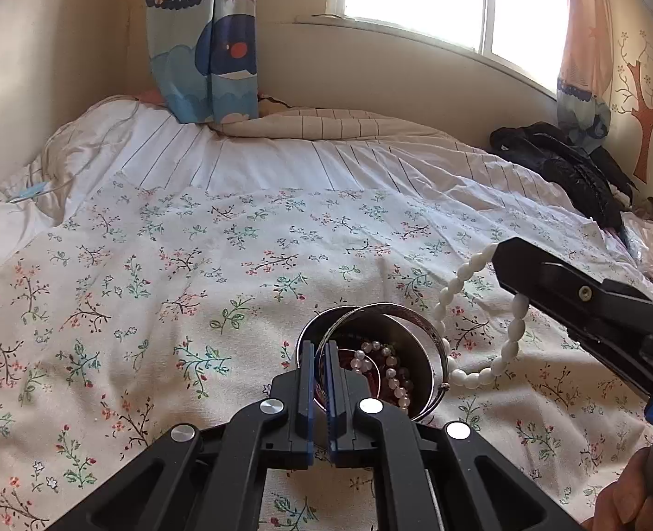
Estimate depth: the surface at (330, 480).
0.143 metres
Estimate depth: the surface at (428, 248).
0.366 metres
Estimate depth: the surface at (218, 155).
0.619 metres
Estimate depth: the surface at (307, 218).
0.411 metres
